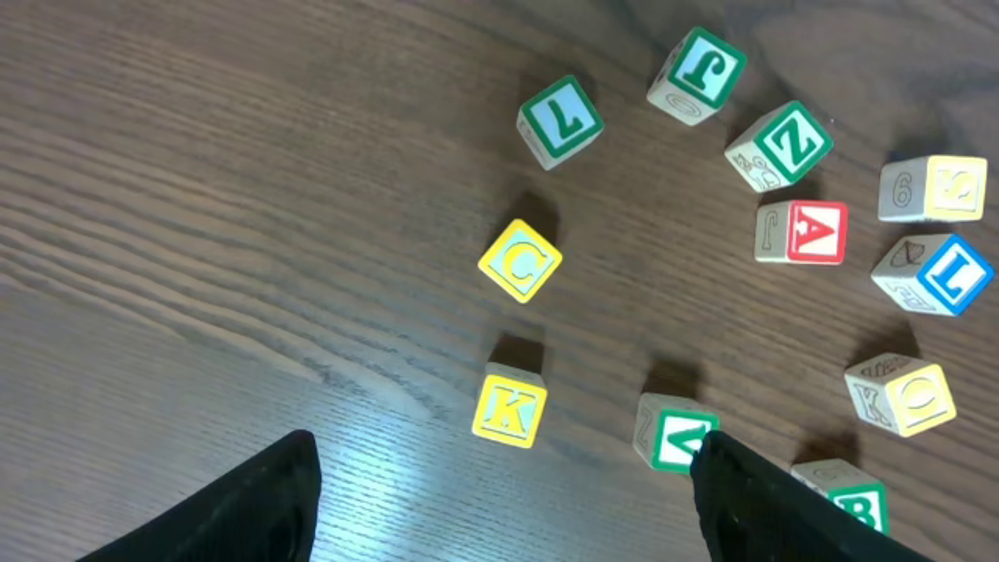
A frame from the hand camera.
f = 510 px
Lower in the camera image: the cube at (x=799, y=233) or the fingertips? the fingertips
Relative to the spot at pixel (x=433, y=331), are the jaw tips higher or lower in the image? lower
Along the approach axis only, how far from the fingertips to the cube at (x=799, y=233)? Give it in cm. 15.9 cm
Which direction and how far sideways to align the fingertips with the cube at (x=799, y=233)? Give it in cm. 14.4 cm right
